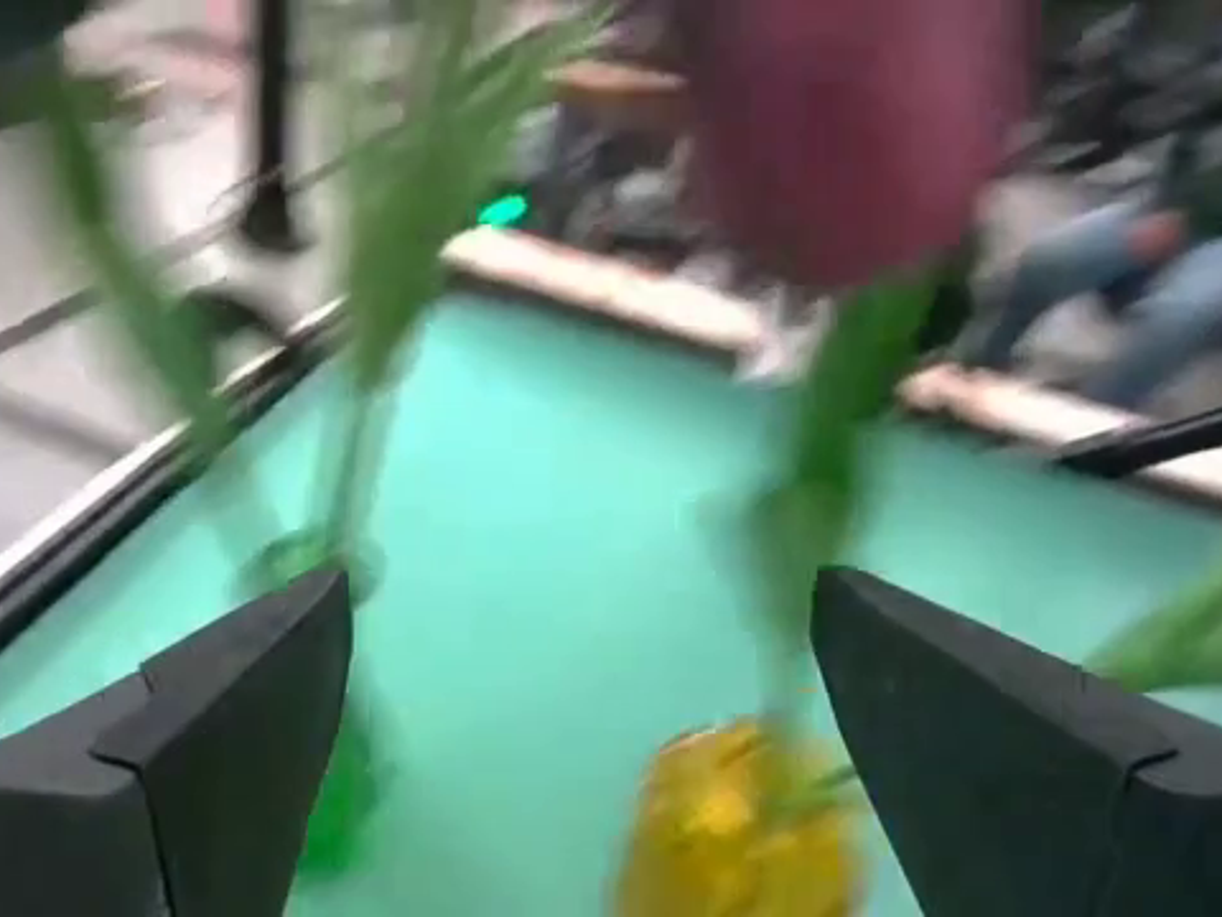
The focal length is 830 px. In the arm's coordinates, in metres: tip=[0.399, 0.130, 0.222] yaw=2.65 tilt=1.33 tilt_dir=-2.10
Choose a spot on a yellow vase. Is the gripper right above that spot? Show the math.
Yellow vase: at (719, 864)
Spot straight below the gripper: below the picture
Offset right in the picture ≈ 0.074 m
Offset up in the picture ≈ 0.058 m
Picture right, in the arm's axes = (cos(yaw), sin(yaw)) = (cos(2.65), sin(2.65)) = (-0.882, 0.472)
Picture up, in the arm's axes = (-sin(yaw), cos(yaw)) = (-0.472, -0.882)
Move = offset right × picture right + offset up × picture up = 0.074 × (-0.882, 0.472) + 0.058 × (-0.472, -0.882) = (-0.093, -0.016) m
Target = tip + move = (0.399, 0.130) + (-0.093, -0.016) = (0.306, 0.114) m
Distance to move = √((-0.093)² + (-0.016)²) = 0.094 m
Lined up (within 0.02 m)? 0.094 ≥ 0.02, so no
